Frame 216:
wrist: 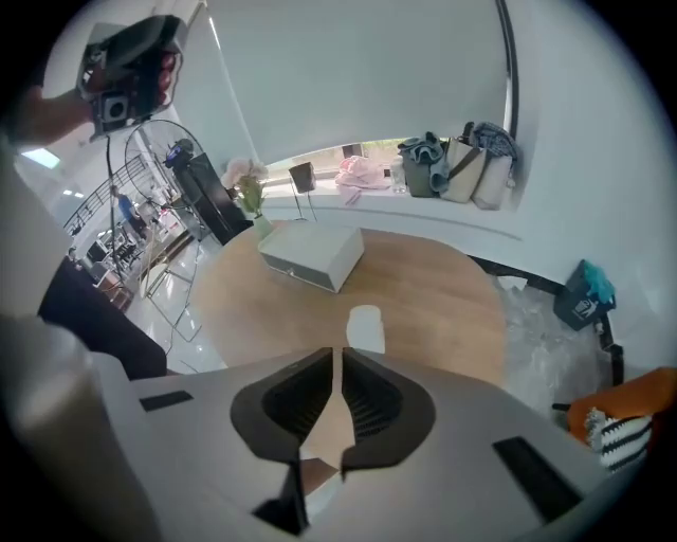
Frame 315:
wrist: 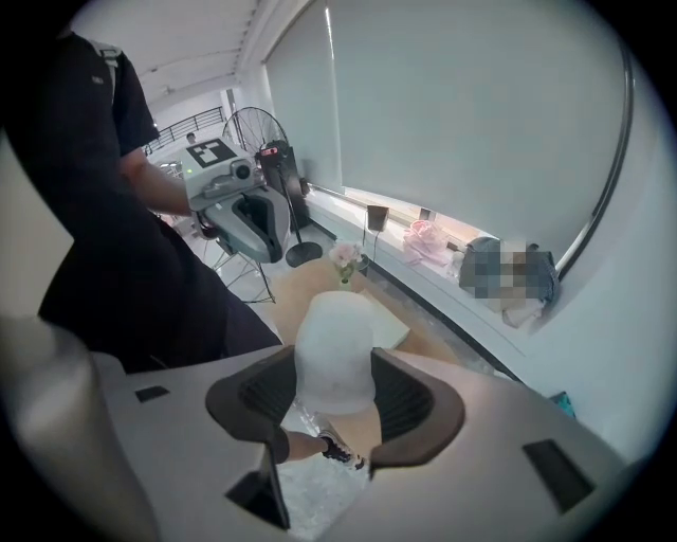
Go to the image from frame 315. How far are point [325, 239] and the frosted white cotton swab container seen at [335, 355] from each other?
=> That's roughly 193.2 cm.
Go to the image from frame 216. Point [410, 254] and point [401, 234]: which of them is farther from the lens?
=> That would be point [401, 234].
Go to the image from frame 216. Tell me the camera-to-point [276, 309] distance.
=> Looks like 35.6 cm.
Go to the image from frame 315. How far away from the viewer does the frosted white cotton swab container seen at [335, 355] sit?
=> Approximately 8.0 cm.
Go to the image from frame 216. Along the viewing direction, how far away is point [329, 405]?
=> About 20.3 cm from the camera.
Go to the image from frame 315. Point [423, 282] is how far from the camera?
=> About 102.3 cm from the camera.
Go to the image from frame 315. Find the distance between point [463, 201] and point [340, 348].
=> My estimate is 108.1 cm.
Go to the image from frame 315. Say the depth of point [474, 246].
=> 67.0 cm, roughly.
